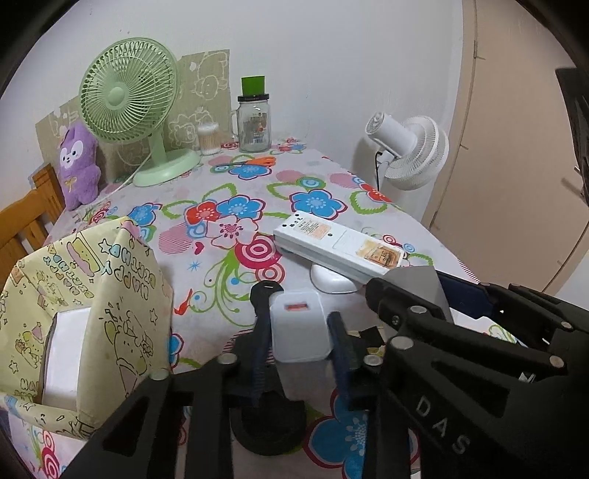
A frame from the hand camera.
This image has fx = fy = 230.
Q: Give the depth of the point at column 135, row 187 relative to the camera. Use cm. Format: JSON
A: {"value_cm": 39.1}
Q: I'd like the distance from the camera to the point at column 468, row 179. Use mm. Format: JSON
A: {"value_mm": 843}
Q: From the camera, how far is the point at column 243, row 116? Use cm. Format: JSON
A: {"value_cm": 42.6}
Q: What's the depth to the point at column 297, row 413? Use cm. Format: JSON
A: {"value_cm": 13.3}
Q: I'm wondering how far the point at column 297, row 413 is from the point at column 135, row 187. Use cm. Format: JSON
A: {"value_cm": 51.6}
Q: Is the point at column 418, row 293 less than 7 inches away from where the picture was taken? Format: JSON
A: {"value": true}
